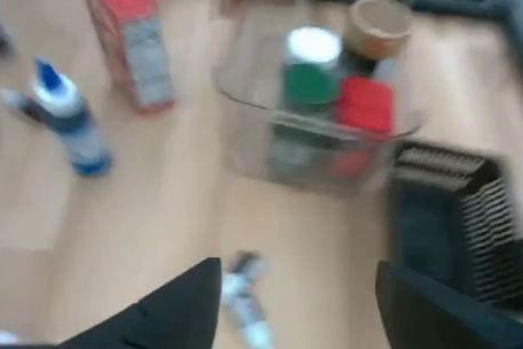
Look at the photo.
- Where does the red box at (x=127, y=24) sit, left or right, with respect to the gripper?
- Left
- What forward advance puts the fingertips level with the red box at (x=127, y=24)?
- 0.243m
